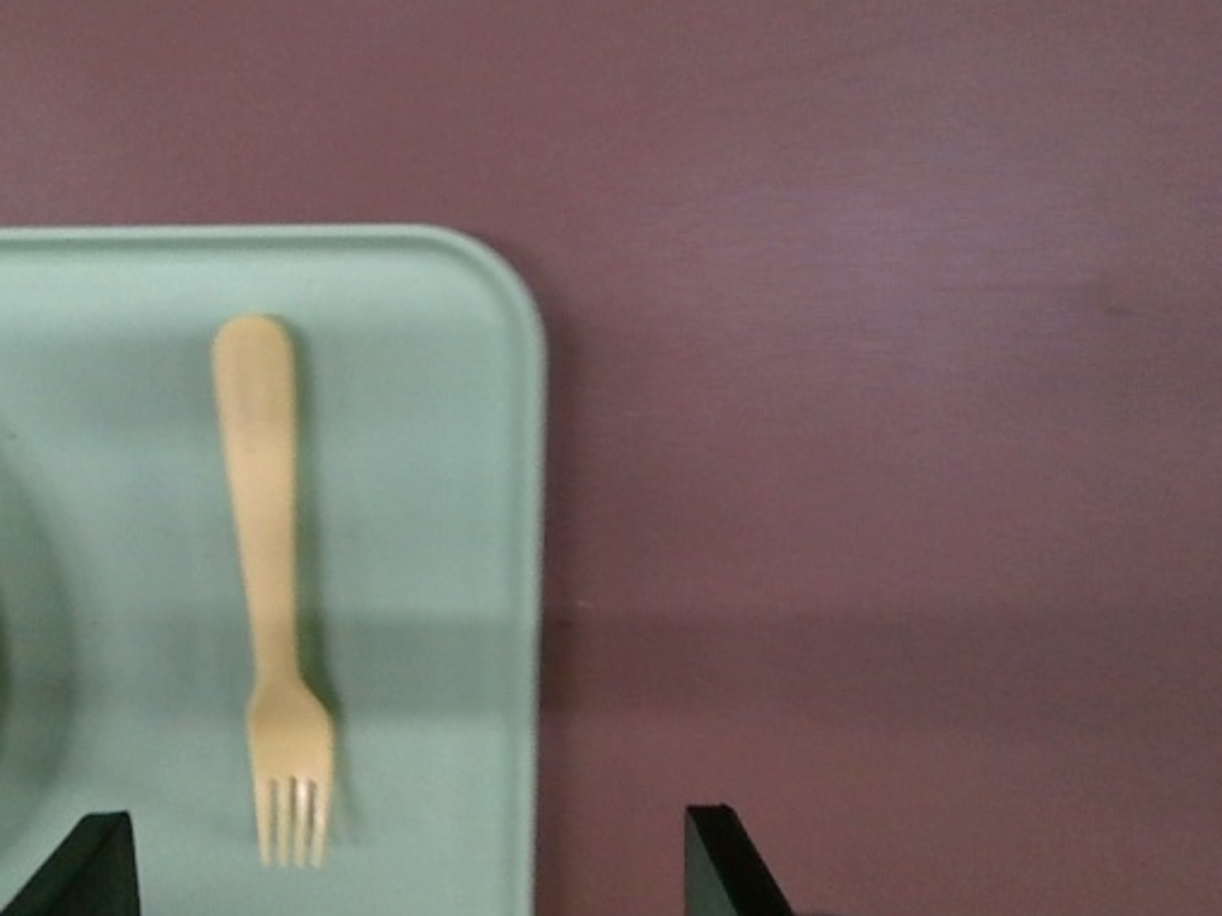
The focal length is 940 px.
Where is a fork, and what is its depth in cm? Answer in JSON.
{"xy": [251, 353], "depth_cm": 25.0}
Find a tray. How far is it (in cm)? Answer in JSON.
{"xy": [25, 365], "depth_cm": 26.1}
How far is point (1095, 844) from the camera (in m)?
0.25
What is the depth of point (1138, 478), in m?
0.23
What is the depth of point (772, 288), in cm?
23.7
